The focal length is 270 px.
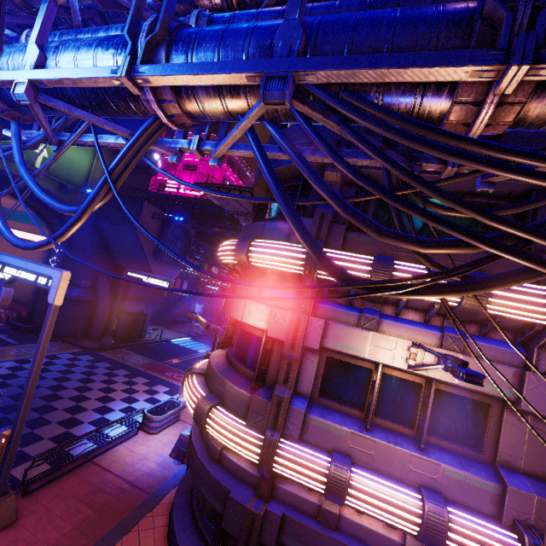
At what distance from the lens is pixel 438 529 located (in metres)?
5.15

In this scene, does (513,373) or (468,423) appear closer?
(513,373)

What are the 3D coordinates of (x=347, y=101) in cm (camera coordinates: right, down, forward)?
(104, -240, 382)

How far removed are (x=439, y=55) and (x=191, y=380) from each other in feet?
30.9

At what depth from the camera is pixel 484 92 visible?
321cm

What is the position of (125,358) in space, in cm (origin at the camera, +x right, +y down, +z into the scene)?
(-1252, 730, 2323)

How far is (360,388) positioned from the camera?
23.3 feet

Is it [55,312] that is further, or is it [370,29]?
[55,312]

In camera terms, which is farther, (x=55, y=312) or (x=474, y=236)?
(x=55, y=312)

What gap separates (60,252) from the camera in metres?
26.2

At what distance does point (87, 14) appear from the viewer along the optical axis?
704 centimetres

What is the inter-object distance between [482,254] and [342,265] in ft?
10.1

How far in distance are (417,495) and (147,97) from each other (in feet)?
30.5

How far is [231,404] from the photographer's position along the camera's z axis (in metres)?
7.34

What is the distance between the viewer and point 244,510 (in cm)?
645

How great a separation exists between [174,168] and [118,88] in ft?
195

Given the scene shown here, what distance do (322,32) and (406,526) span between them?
28.4 ft

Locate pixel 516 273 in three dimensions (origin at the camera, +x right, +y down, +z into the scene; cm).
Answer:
(290, 1, 325)

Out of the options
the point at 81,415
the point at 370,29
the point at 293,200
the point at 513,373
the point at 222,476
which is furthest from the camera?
the point at 81,415

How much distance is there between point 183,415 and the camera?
15.9 m

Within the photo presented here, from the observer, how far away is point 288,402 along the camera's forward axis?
6.55 m

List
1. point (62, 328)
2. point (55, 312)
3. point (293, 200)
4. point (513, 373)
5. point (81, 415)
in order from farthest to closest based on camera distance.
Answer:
point (62, 328) → point (81, 415) → point (55, 312) → point (513, 373) → point (293, 200)

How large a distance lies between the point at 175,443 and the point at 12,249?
29.0 m
